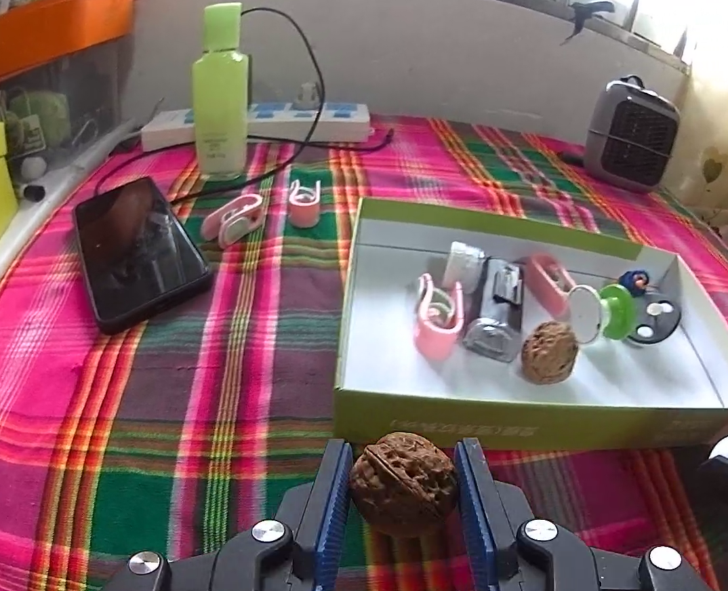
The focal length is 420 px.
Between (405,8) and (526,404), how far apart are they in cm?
58.2

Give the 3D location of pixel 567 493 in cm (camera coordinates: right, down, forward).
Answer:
(8.7, 8.3, 14.8)

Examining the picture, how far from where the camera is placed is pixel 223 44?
0.276 m

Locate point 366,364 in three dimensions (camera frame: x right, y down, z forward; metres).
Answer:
(0.001, 0.033, 0.195)

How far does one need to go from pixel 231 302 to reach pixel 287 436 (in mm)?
93

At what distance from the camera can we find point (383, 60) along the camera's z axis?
0.549 meters

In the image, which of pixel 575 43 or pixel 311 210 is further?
pixel 575 43

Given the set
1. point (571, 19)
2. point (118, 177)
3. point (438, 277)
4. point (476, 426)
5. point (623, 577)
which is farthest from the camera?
point (571, 19)

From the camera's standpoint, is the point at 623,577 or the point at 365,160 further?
the point at 365,160

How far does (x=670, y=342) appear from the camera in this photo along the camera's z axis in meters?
0.226

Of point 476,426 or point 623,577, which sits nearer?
point 623,577

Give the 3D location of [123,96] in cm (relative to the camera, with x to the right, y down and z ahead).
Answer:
(-37.1, -31.4, 51.3)

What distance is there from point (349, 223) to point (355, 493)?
0.711 feet

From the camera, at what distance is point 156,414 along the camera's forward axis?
0.167m

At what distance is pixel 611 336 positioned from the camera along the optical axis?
215mm

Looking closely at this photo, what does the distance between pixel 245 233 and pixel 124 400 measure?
137mm

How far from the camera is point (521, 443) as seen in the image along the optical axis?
15.8 cm

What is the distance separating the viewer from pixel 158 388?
7.00 inches

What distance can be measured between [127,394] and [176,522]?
0.233 feet

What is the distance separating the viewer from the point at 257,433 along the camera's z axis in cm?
16.4

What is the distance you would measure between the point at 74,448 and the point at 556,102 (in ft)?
2.455

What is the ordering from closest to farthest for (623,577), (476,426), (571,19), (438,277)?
(623,577) → (476,426) → (438,277) → (571,19)

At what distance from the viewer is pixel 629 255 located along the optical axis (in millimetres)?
257
